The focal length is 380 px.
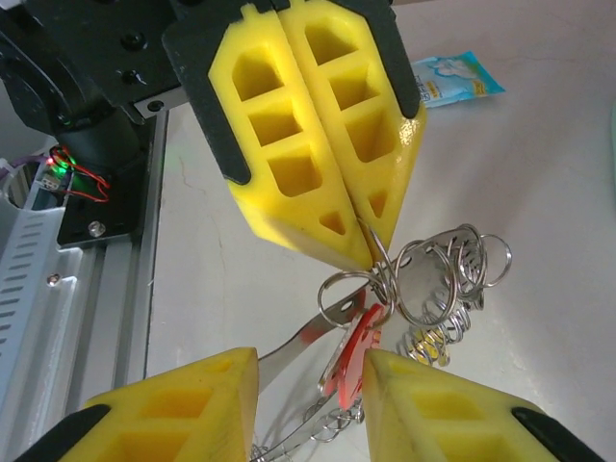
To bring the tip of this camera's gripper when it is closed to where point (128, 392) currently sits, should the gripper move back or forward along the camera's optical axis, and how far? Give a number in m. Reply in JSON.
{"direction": "back", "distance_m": 0.025}

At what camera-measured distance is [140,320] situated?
0.901ft

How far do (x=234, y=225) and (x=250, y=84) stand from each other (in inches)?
9.44

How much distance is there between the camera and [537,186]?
1.077 ft

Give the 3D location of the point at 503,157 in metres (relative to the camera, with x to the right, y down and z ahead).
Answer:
(0.186, -0.069, 0.352)

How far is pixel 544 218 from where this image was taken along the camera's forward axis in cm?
30.7

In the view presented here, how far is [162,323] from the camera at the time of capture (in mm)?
272

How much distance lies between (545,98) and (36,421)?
528mm

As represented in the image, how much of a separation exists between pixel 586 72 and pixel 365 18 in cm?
47.6

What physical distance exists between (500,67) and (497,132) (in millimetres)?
124

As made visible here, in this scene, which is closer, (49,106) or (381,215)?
(381,215)

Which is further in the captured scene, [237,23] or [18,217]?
[18,217]

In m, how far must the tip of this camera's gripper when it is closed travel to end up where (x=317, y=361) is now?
0.163

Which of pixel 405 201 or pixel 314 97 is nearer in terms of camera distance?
pixel 314 97

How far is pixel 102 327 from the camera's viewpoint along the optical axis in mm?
273

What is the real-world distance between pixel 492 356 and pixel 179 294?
0.223 meters

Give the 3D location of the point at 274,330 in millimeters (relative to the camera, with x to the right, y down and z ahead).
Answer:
(-22, 70, 264)

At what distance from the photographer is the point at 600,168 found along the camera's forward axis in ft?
1.102

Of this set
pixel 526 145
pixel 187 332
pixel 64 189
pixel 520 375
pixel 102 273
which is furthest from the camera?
pixel 526 145

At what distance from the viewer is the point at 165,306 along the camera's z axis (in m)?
0.281

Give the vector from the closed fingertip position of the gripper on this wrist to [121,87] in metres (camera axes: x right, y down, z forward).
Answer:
(-0.056, -0.076, 0.017)

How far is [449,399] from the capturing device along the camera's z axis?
0.234 feet

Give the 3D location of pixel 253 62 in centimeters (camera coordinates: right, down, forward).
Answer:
(-1.2, -3.9, 8.6)

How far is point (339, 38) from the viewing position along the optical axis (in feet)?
0.296

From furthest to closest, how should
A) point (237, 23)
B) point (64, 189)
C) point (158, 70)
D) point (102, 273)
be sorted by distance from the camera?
point (64, 189) > point (102, 273) > point (158, 70) > point (237, 23)

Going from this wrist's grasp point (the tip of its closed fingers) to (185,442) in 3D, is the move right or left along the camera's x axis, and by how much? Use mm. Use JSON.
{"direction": "left", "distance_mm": 19}

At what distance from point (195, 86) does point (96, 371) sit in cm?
24.4
